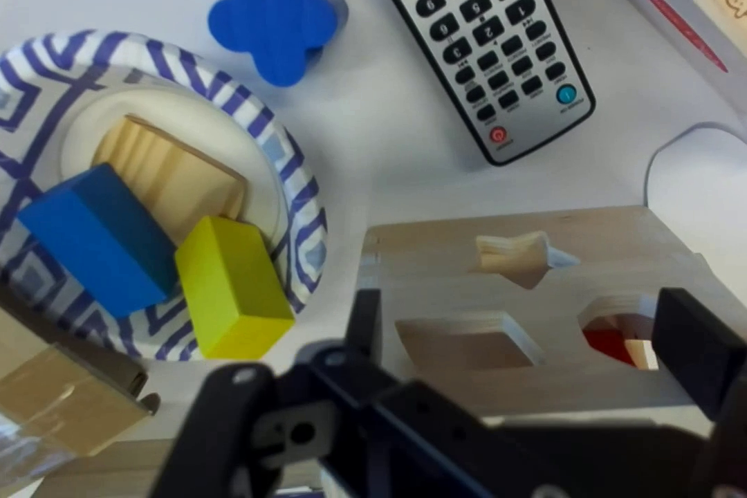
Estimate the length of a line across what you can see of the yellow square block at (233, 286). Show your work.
True span ~ 3.8 cm
Edges: (187, 302), (275, 273)
Span in the image = sqrt((275 - 187)**2 + (302 - 273)**2) = 93 px
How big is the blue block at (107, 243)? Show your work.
True span ~ 6.0 cm
Edges: (58, 185), (157, 302)
Span in the image = sqrt((157 - 58)**2 + (302 - 185)**2) = 153 px
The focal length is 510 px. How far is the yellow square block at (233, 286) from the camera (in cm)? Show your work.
Distance from the camera = focal length * true span / span in the image = 510 * 3.8 / 93 = 20.8 cm
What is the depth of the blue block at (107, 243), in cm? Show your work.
Distance from the camera = focal length * true span / span in the image = 510 * 6.0 / 153 = 20.0 cm
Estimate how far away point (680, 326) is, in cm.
14.6
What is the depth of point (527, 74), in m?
0.197
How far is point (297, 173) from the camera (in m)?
0.195
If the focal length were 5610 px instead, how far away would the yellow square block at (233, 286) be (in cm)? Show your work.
Distance from the camera = focal length * true span / span in the image = 5610 * 3.8 / 93 = 229.2 cm
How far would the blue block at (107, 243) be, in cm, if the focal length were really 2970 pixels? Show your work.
Distance from the camera = focal length * true span / span in the image = 2970 * 6.0 / 153 = 116.5 cm
